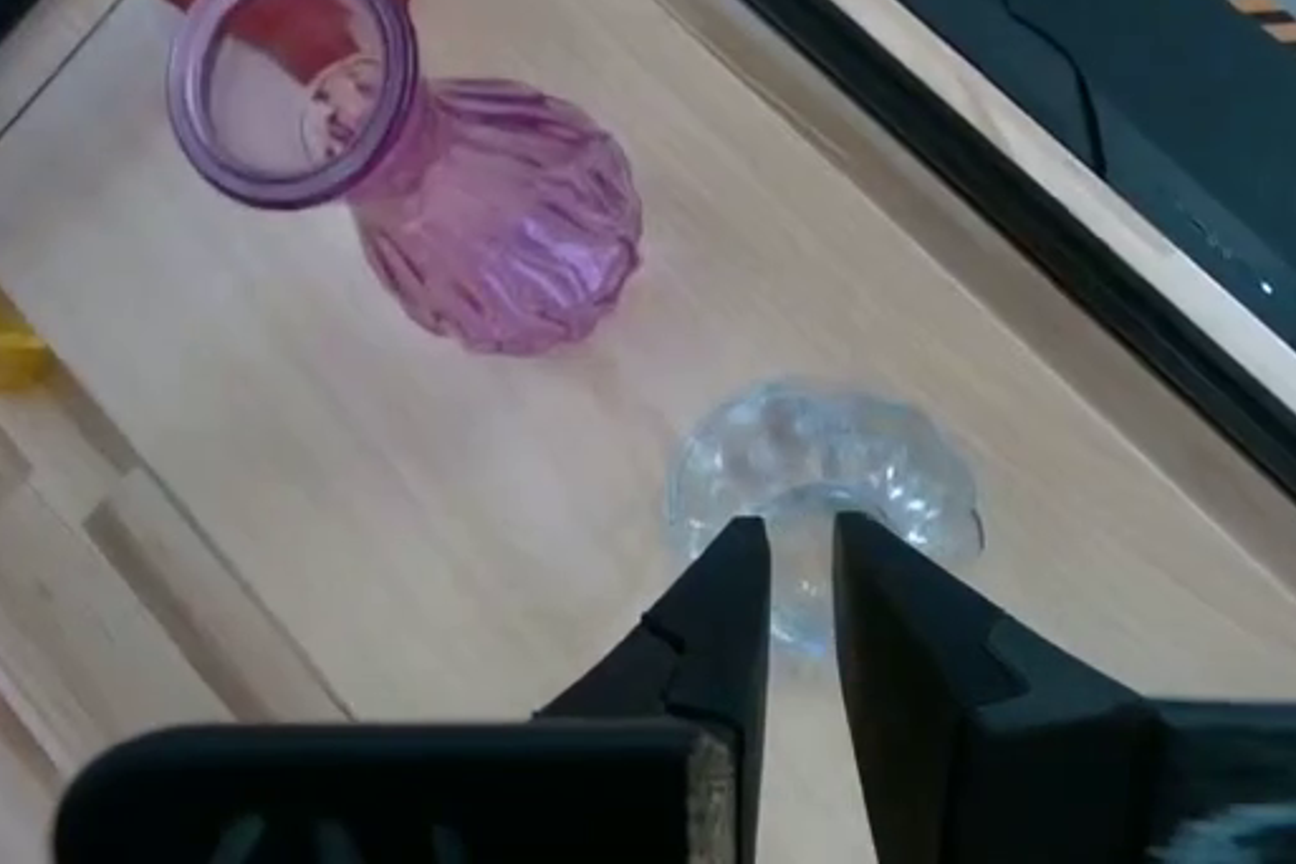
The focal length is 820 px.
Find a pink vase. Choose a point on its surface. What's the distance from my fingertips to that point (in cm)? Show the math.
Where the fingertips would meet: pixel (801, 551), depth ≈ 10.9 cm
Pink vase: pixel (478, 173), depth ≈ 15.5 cm
Ahead = object depth − fingertip depth = 15.5 − 10.9 = 4.6 cm
Right of the fingertips ≈ -5.7 cm
Down from the fingertips ≈ -6.4 cm
Straight-line distance = √(ahead² + right² + down²) = √(4.6² + (-5.7)² + (-6.4)²) = 9.7 cm
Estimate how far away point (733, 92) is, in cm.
21.8
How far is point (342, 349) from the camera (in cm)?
23.1
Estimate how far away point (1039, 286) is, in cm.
34.6
